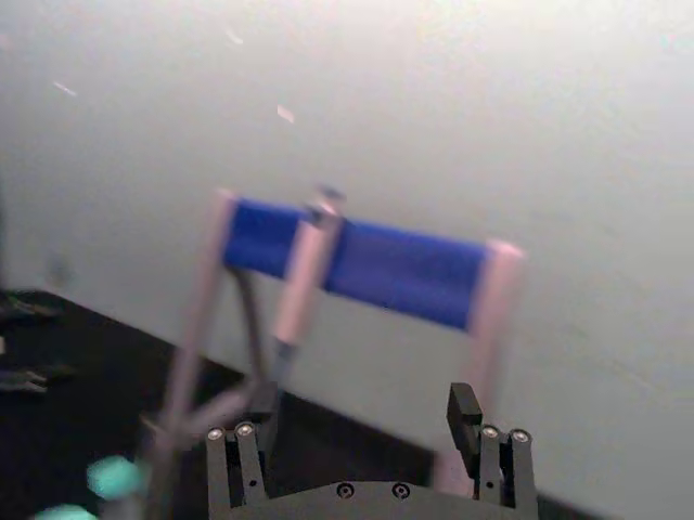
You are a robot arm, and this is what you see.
Tell me the distance from the camera to pixel (x=618, y=398). (in centimeters) Just the number.
40.3
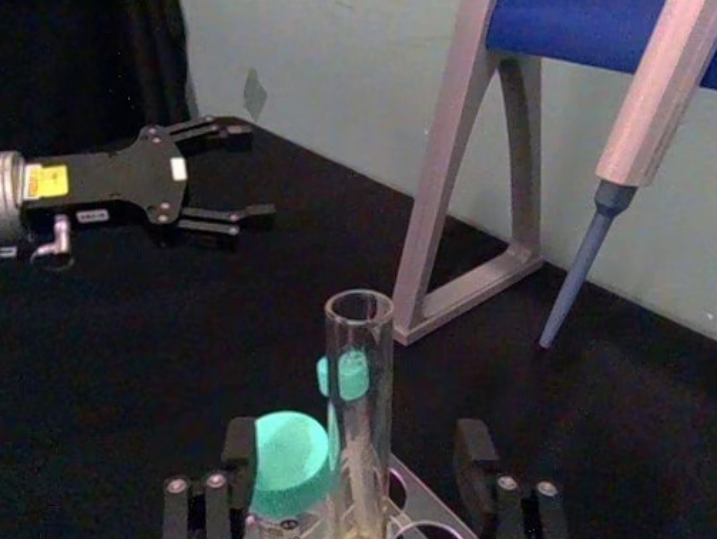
Tell me the distance from the camera to pixel (x=569, y=419). (in centimeters) Just the number.
35.4
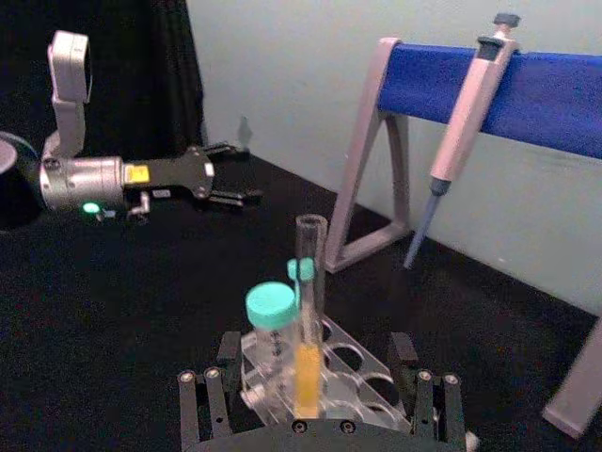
Tell me the distance from the camera to pixel (x=417, y=31). (in centimeters) Just the number.
47.0
